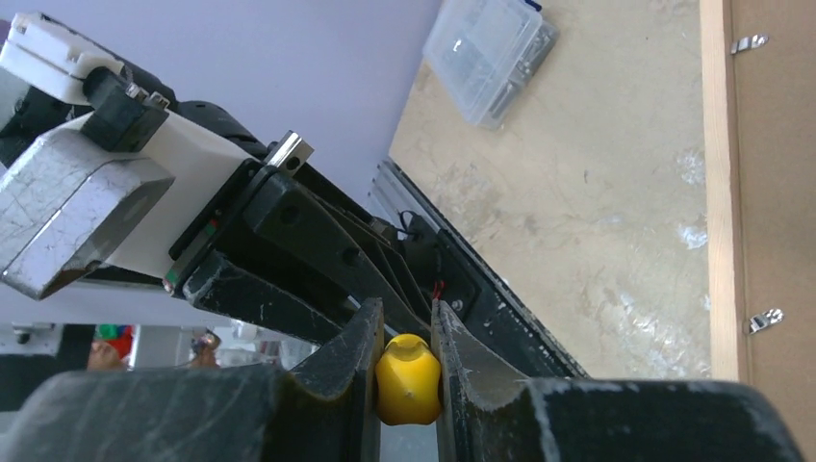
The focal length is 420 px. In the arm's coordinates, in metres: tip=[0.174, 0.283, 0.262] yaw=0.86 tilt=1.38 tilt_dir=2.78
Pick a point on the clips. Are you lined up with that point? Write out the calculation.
Clips: pixel (763, 320)
Going straight down, the gripper lands at: (729, 342)
Error right in the image ≈ 0.016 m
Error up in the image ≈ 0.012 m
Image right, in the arm's axes = (cos(yaw), sin(yaw)) = (cos(0.86), sin(0.86)) = (0.652, 0.758)
Image up, in the arm's axes = (-sin(yaw), cos(yaw)) = (-0.758, 0.652)
Move = error right × image right + error up × image up = 0.016 × (0.652, 0.758) + 0.012 × (-0.758, 0.652) = (0.001, 0.020) m
Goal = tip + move = (0.174, 0.283) + (0.001, 0.020) = (0.175, 0.303) m
Distance to move = √(0.001² + 0.020²) = 0.02002 m
Lined up (within 0.02 m)? 0.02002 ≥ 0.02, so no
